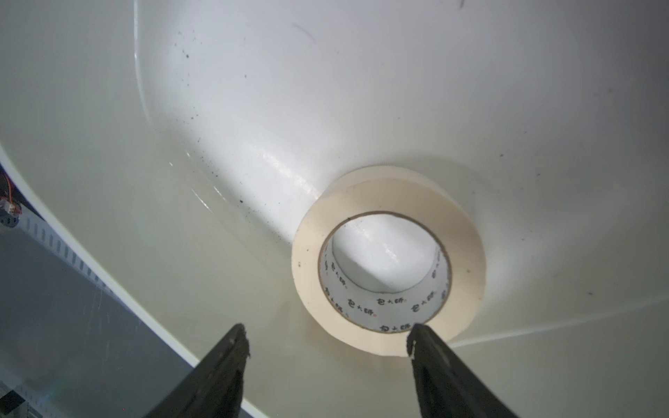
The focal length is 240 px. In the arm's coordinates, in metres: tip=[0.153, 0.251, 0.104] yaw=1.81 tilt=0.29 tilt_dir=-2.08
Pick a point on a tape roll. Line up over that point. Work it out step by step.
Tape roll: pixel (307, 268)
Spot straight below the gripper: (357, 245)
Error right in the image ≈ -0.028 m
Error up in the image ≈ -0.002 m
Image right, in the arm's axes = (cos(yaw), sin(yaw)) = (cos(1.81), sin(1.81)) = (-0.237, 0.972)
Image up, in the arm's axes = (-sin(yaw), cos(yaw)) = (-0.972, -0.237)
Move = error right * image right + error up * image up = -0.028 * (-0.237, 0.972) + (-0.002) * (-0.972, -0.237) = (0.009, -0.027) m
Target = tip + move = (0.153, 0.251) + (0.009, -0.027) = (0.162, 0.224) m
Length of the move = sqrt(0.009^2 + (-0.027)^2) = 0.028 m
Lined up already (within 0.02 m)? 0.028 >= 0.02, so no
